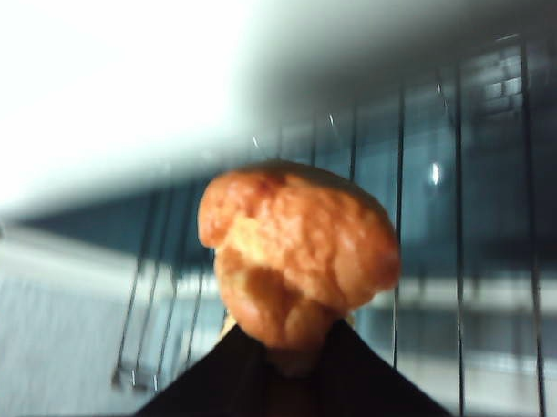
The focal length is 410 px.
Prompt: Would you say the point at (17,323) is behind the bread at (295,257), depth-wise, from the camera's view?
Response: yes

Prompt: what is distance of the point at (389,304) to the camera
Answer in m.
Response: around 0.218 m

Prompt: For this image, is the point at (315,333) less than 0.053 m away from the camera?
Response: no

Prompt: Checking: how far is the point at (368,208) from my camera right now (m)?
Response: around 0.096 m

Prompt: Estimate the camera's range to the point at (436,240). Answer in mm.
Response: around 205 mm

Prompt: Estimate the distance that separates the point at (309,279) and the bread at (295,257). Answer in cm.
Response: around 0.5 cm

